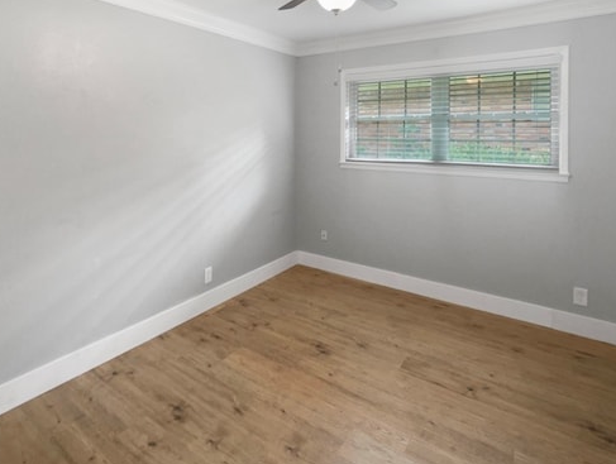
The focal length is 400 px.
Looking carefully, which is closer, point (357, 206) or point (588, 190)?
point (588, 190)

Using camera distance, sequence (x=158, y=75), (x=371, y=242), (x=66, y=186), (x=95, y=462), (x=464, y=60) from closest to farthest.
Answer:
(x=95, y=462)
(x=66, y=186)
(x=158, y=75)
(x=464, y=60)
(x=371, y=242)

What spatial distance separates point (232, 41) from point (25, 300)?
2.54 metres

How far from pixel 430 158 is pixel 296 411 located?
2560 mm

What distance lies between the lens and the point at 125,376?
2426 mm

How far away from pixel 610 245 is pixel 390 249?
5.49 ft

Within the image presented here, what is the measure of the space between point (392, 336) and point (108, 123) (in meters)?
2.48

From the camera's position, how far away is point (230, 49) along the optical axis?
3.40 meters

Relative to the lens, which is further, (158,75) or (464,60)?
(464,60)

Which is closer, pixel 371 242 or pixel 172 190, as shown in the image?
pixel 172 190

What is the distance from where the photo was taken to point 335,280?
418 centimetres

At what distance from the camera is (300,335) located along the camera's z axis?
3.01m

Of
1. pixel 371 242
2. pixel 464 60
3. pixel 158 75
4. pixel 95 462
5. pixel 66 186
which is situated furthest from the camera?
pixel 371 242

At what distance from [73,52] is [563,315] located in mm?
3821

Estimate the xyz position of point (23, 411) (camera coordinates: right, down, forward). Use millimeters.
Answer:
(-1580, 997, 2071)

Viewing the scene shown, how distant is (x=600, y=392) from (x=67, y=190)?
3.36 m

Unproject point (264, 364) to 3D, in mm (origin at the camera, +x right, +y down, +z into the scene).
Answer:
(-292, 889, 2604)

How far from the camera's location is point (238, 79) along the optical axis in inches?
139

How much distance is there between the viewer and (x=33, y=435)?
190 centimetres

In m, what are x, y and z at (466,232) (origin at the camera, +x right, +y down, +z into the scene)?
(1.36, 0.01, 3.54)

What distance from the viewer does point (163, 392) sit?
2272 millimetres

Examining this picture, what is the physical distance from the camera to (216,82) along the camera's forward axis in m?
3.30

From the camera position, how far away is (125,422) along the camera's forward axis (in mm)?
2010
